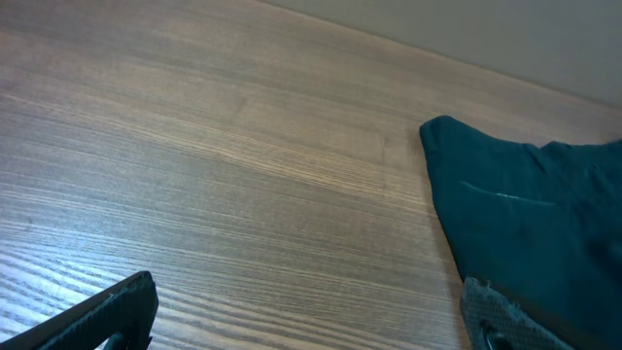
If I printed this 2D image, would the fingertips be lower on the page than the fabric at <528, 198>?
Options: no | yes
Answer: yes
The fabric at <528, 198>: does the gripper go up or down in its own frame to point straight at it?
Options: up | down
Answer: down
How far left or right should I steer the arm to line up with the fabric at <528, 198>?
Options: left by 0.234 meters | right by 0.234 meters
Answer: right by 0.234 meters
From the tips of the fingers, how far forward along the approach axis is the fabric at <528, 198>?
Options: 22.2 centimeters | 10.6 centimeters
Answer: 22.2 centimeters
